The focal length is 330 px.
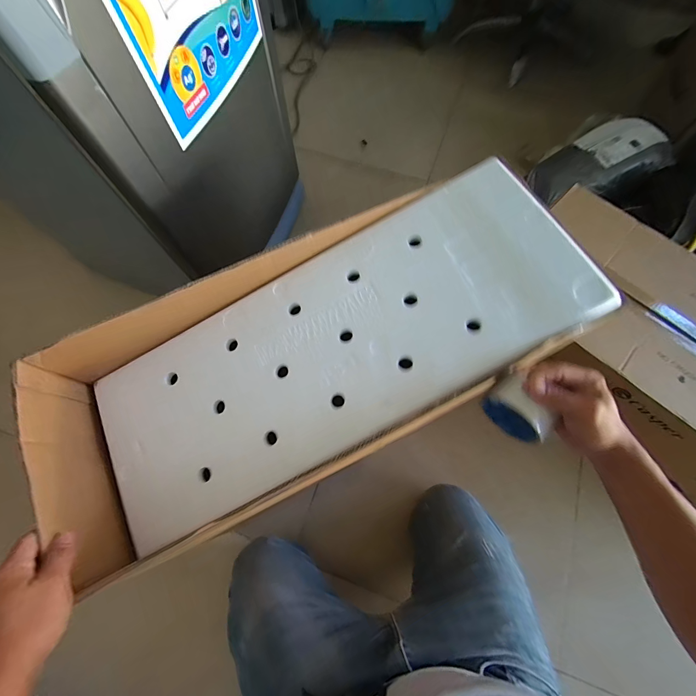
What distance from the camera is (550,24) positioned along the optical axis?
1.14 metres

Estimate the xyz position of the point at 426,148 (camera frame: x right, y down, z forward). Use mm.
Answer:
(289, -731, 1220)

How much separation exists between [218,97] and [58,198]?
0.62 meters

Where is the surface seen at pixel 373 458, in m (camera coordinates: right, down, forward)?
(0.062, 0.268, 0.804)

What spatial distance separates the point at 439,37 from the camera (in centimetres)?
138.2

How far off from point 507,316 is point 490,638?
1.529 feet

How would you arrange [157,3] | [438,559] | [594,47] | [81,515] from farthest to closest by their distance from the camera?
[594,47] > [438,559] > [157,3] > [81,515]

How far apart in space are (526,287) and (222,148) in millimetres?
635

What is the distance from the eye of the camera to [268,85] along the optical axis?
29.65 inches

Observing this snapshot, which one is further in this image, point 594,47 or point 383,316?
point 594,47

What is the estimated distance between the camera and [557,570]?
2.488ft

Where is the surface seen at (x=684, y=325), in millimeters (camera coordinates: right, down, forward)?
(675, -46, 668)

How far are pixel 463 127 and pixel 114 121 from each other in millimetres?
1140

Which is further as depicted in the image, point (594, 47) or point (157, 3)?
point (594, 47)

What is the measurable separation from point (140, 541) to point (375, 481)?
48.7cm

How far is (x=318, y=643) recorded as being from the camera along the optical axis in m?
0.50

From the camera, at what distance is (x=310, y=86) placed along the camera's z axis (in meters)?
1.33

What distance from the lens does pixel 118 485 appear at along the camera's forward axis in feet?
1.57

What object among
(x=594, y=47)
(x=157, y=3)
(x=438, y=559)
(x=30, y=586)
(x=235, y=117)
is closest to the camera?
(x=30, y=586)

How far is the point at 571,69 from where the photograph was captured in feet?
3.62

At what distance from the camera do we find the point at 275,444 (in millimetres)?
460

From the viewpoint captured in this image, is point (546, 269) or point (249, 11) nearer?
point (546, 269)

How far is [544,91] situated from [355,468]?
56.13 inches
